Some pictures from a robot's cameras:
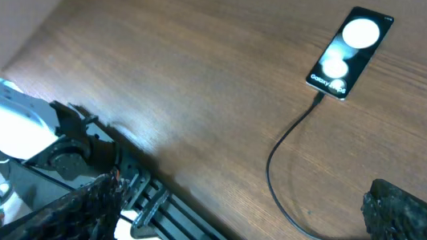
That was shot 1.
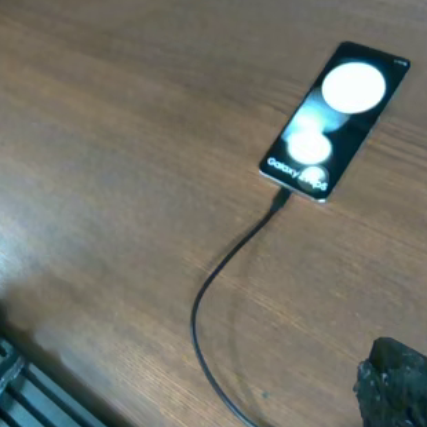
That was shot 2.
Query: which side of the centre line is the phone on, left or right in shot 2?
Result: right
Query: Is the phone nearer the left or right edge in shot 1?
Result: right
